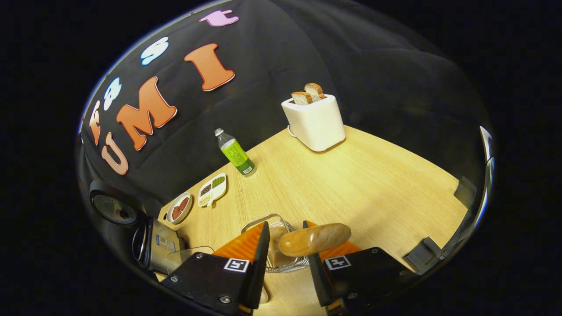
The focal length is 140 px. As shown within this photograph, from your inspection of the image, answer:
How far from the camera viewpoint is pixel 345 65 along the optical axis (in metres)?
0.47

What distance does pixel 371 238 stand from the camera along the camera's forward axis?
6.17 inches

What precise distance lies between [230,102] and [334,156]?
0.51m

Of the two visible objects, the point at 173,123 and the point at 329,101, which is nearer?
the point at 329,101

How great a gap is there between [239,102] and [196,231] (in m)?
0.62

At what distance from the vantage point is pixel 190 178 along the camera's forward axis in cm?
65.2

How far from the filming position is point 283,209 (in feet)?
0.98

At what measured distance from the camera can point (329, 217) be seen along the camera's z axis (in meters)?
0.23

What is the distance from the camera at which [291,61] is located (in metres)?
0.52

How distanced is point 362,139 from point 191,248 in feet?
2.12

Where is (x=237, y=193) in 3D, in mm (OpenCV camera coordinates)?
(-141, 119, 424)

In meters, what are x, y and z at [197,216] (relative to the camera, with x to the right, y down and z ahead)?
(-0.311, 0.231, 0.414)

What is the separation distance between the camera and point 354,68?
45.1 cm

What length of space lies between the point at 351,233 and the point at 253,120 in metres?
0.62

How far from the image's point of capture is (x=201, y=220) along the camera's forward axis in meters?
0.38

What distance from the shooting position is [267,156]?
1.740ft

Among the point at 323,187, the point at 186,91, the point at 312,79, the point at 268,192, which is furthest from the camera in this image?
the point at 312,79

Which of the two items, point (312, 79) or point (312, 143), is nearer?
point (312, 143)

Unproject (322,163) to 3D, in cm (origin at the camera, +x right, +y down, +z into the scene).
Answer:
(10.9, 0.6, 36.4)

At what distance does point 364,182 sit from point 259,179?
11.95 inches

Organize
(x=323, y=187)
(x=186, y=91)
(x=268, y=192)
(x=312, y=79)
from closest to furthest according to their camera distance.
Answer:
(x=323, y=187) < (x=268, y=192) < (x=186, y=91) < (x=312, y=79)

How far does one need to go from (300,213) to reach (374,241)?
163 millimetres

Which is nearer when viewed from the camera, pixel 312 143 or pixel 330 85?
pixel 312 143
